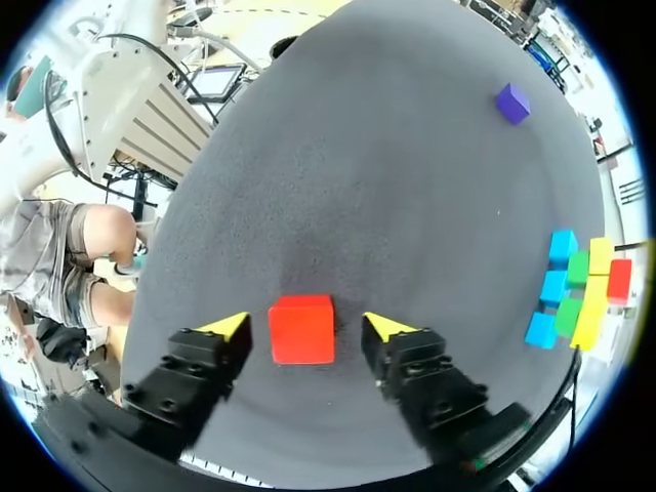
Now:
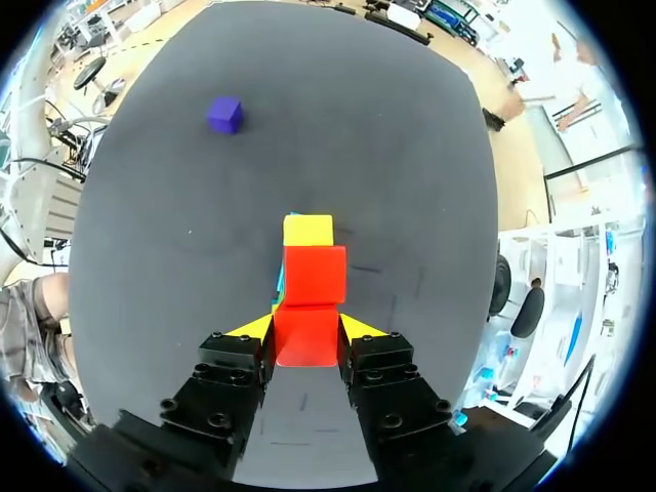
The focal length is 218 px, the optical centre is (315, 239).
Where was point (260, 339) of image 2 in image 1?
on the gripper
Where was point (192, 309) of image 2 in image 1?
[484, 315]
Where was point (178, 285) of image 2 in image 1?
[480, 277]
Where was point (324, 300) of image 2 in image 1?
moved
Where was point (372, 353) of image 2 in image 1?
on the gripper
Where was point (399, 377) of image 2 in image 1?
on the gripper
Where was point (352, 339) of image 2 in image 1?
on the gripper
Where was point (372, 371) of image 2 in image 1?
on the gripper
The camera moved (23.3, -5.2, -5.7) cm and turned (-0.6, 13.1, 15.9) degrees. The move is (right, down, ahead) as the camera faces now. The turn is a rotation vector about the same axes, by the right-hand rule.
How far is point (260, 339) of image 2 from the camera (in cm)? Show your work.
Same point in image 1: it moves with the camera, so can't triangulate
Depth ≈ 8.1 cm
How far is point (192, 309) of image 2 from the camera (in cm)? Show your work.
Same point in image 1: (484, 315)
Lens distortion: too large to triangulate
Depth ≈ 19.6 cm
